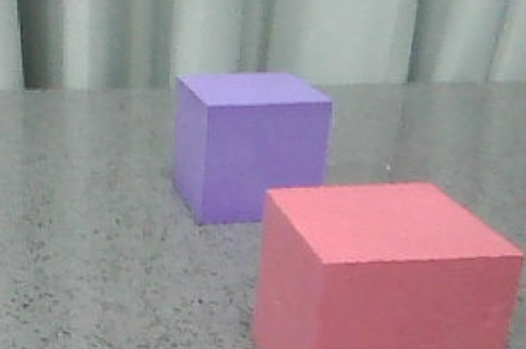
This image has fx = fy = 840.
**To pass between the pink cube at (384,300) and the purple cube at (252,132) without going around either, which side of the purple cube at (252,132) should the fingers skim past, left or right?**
right

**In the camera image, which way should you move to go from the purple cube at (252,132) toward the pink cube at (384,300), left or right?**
right

